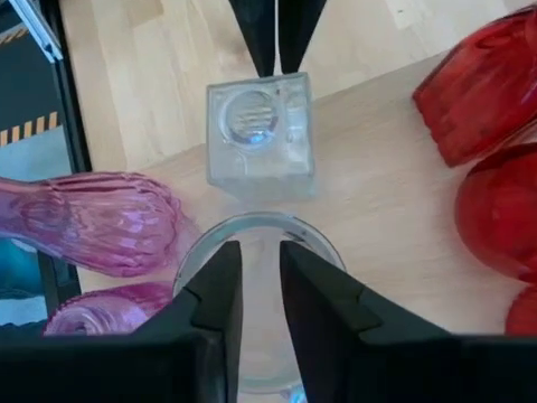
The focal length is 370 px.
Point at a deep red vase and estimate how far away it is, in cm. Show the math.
Pixel: (500, 90)
Endpoints: (488, 26), (536, 133)
Size in the image = √((536 - 488)² + (133 - 26)²) = 117 px
Physical size ≈ 5.0 cm
Depth = focal length · physical size / size in the image = 370 · 5.0 / 117 = 15.8 cm
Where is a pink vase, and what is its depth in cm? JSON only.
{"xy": [103, 218], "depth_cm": 18.5}
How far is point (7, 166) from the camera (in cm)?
151.0
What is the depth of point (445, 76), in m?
0.186
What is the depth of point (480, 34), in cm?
15.6
